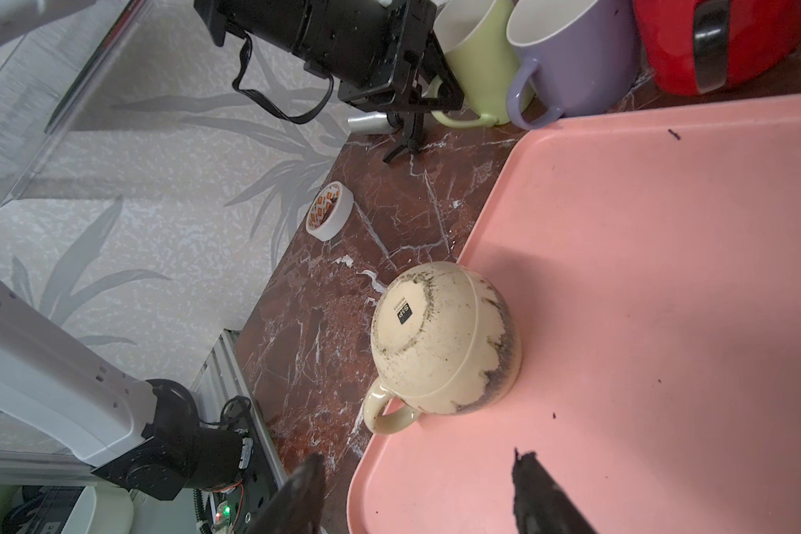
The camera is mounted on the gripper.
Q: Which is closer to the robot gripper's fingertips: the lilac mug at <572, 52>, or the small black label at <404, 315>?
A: small black label
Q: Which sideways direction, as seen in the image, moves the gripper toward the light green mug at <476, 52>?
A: right
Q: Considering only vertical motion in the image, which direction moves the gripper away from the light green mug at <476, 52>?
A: down
